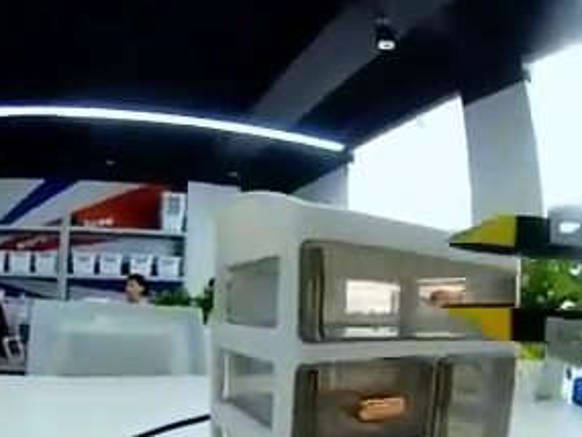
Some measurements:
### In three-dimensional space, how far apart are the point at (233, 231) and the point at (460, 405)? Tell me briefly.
From the point at (233, 231) to the point at (460, 405) it is 231 millimetres.

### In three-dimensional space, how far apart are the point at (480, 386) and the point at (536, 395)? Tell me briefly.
From the point at (480, 386) to the point at (536, 395) it is 627 millimetres.

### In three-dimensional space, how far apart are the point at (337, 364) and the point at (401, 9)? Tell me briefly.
From the point at (337, 364) to the point at (401, 9) it is 2589 millimetres.

